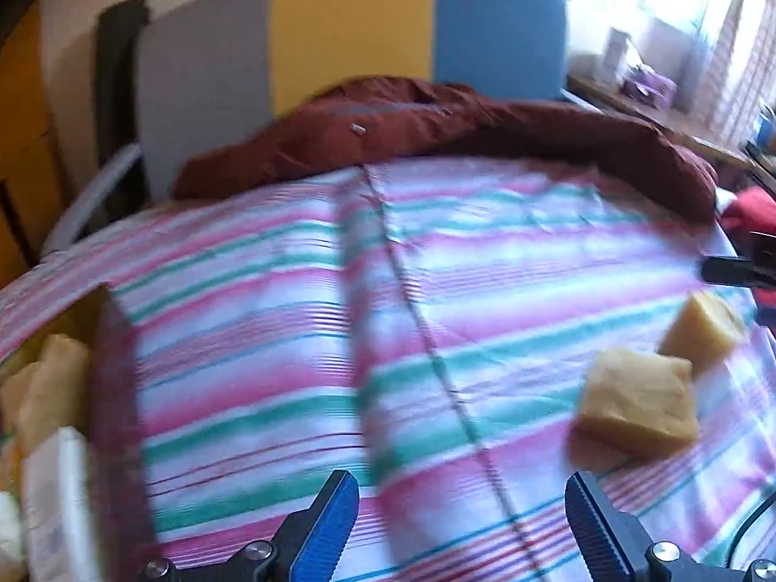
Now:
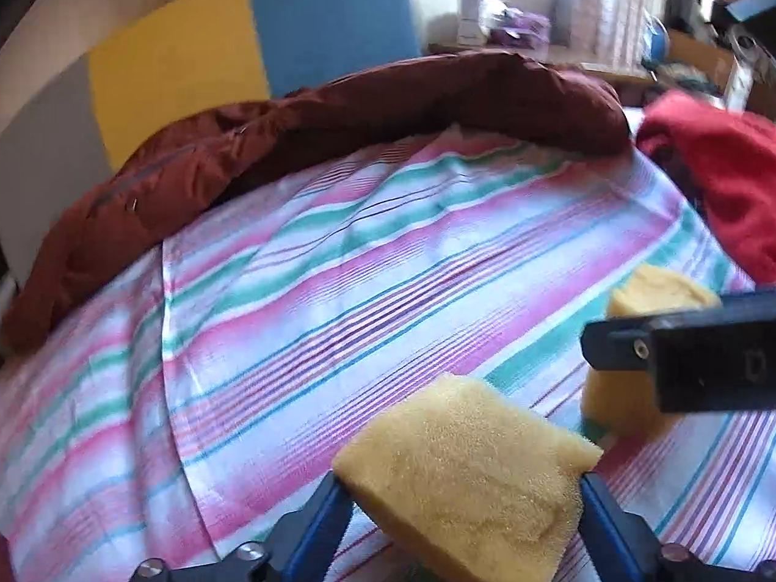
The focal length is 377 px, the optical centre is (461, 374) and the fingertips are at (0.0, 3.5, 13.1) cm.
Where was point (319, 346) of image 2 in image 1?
[512, 269]
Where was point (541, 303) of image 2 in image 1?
[639, 296]
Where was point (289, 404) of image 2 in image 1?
[493, 292]
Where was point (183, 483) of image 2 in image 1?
[411, 312]
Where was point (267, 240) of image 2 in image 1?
[465, 197]
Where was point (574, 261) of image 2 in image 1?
[661, 279]
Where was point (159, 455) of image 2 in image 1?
[388, 292]
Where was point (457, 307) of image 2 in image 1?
[593, 280]
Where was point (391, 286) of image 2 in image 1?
[554, 254]
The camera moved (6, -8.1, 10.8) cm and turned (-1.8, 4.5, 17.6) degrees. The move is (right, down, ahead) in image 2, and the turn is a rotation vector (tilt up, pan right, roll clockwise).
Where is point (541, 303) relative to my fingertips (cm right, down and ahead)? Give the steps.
In image 1: (639, 296)
Lens distortion: too large to triangulate
Depth ≈ 20.0 cm
Right of the camera ≈ 4.4 cm
Down from the camera ≈ -3.9 cm
From the fingertips = (right, down, depth) − fingertips = (4.4, -3.9, 20.0) − (0.0, 3.5, 13.1) = (4.4, -7.4, 6.9) cm
Between the fingers? no
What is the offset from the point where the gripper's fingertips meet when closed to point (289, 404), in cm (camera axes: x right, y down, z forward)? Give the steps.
In image 1: (493, 292)
Lens distortion: too large to triangulate
Depth ≈ 15.6 cm
Right of the camera ≈ -7.7 cm
Down from the camera ≈ 1.4 cm
From the fingertips = (right, down, depth) − fingertips = (-7.7, 1.4, 15.6) − (0.0, 3.5, 13.1) = (-7.7, -2.1, 2.5) cm
Between the fingers? no
